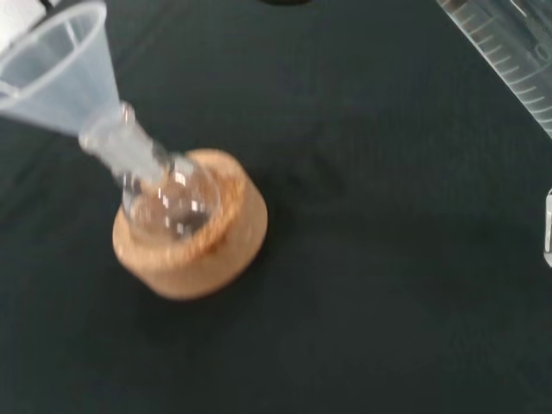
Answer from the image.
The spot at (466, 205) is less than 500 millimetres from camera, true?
Yes
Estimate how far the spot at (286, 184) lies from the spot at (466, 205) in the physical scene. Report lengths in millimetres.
About 100 millimetres
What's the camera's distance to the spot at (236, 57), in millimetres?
About 409 millimetres
